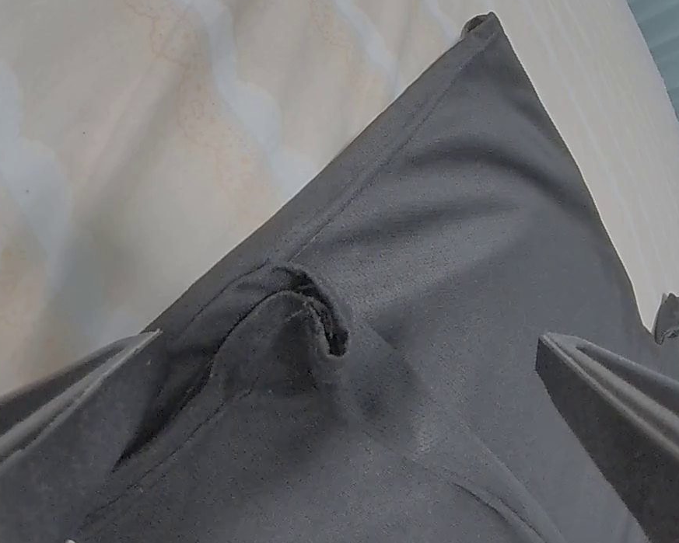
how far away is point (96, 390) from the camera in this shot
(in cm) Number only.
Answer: 7.4
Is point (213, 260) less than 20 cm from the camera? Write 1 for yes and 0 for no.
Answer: 1
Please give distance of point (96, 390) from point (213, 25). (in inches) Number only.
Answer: 4.5
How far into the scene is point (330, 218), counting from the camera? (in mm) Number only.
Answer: 142
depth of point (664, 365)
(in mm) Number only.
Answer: 394
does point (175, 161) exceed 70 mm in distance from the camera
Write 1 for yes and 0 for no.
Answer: 1
